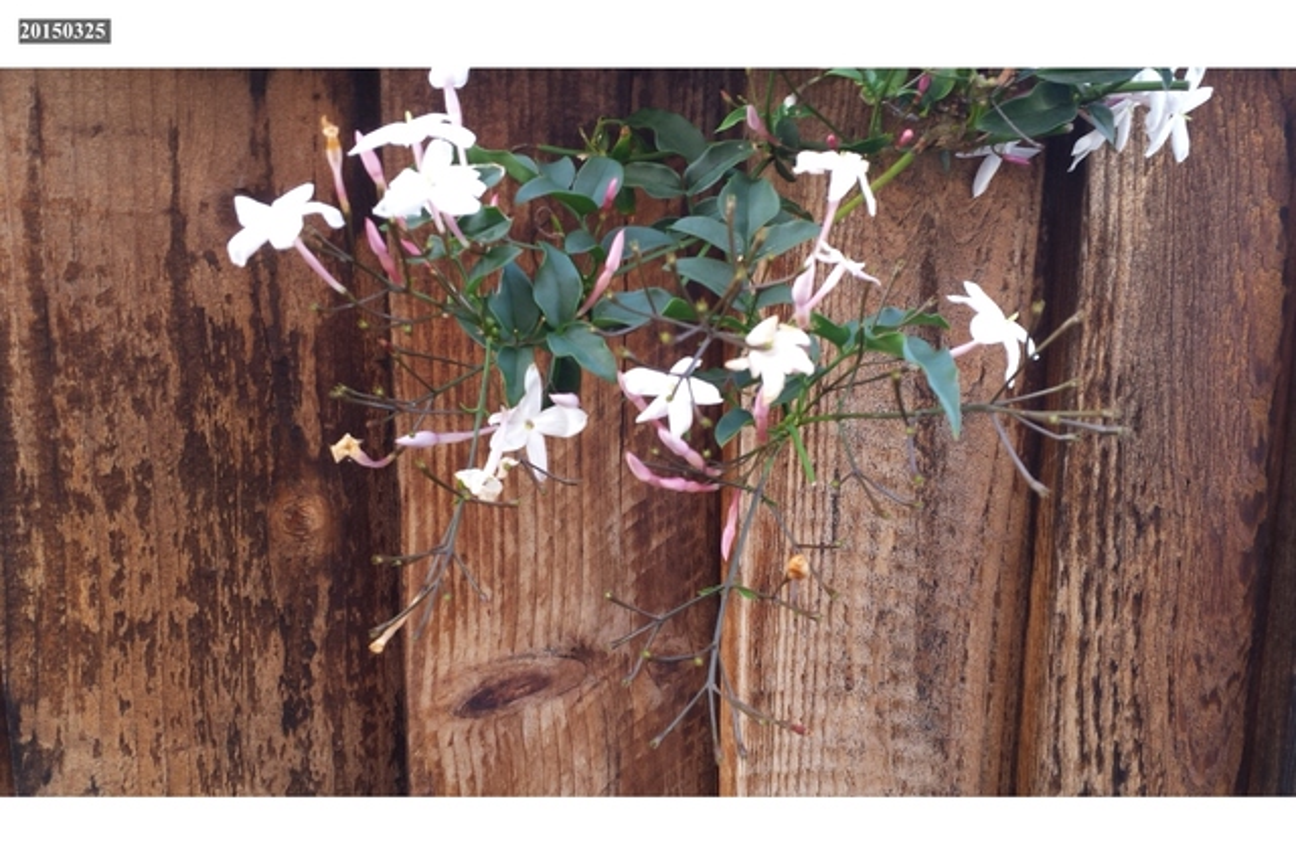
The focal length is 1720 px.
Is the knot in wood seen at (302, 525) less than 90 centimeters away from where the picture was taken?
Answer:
Yes
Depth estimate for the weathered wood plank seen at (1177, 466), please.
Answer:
58.3 centimeters
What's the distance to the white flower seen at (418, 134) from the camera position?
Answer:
46.6 centimeters
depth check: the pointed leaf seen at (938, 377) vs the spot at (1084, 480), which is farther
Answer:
The spot at (1084, 480)
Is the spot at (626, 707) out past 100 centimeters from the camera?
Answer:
No
